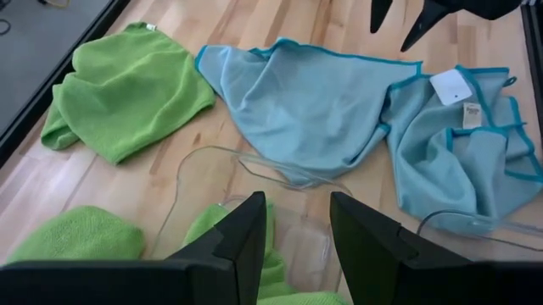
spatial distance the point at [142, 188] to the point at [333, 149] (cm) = 26.0
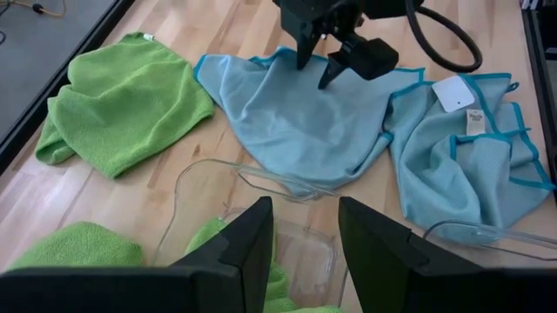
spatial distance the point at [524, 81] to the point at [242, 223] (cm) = 50.1
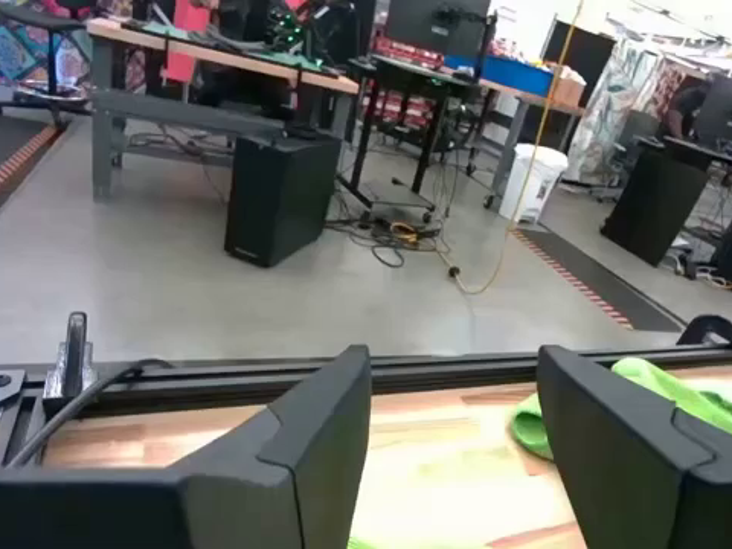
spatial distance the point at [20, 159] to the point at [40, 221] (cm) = 81.5
